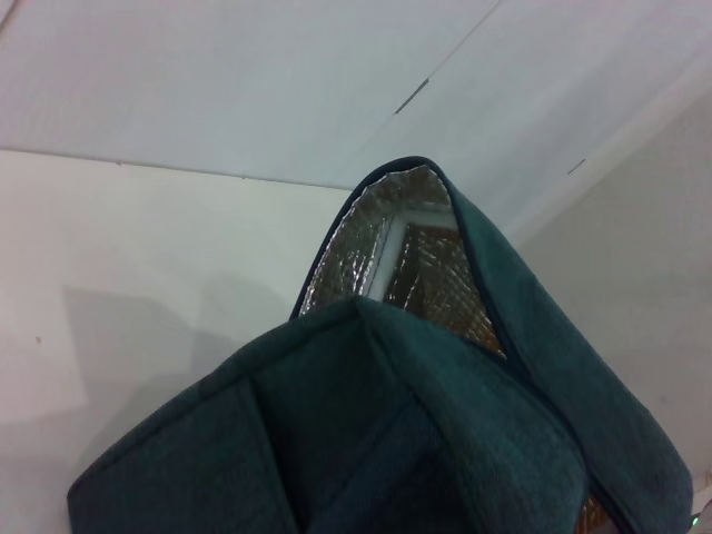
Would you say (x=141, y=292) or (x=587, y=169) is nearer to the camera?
(x=141, y=292)

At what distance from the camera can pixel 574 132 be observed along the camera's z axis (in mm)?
1011

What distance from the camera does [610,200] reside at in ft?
4.627

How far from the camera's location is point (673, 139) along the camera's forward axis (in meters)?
1.356

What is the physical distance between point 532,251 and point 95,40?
1248 millimetres

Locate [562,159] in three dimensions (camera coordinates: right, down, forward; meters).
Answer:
(0.345, -0.179, 1.104)

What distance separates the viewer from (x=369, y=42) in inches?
19.95

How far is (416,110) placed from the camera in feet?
2.128

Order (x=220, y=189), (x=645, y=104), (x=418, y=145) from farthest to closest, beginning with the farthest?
(x=645, y=104) > (x=418, y=145) > (x=220, y=189)

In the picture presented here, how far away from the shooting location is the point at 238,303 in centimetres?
45.8

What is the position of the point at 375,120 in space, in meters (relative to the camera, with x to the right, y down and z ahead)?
(0.024, -0.137, 0.620)

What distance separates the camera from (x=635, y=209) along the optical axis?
1.397m

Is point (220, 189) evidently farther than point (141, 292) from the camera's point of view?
Yes

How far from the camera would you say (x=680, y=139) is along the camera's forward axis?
4.433 feet

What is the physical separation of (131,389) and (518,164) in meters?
0.768

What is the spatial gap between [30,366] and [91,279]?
0.074 m

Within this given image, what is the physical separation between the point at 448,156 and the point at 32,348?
580 millimetres

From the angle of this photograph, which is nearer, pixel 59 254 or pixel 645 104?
pixel 59 254

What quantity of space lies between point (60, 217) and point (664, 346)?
4.355 feet

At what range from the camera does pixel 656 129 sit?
1327 millimetres

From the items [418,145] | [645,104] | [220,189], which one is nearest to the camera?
[220,189]

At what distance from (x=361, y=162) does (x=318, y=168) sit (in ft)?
0.196

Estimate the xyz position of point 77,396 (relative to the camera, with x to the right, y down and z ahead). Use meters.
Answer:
(-0.127, 0.059, 0.319)
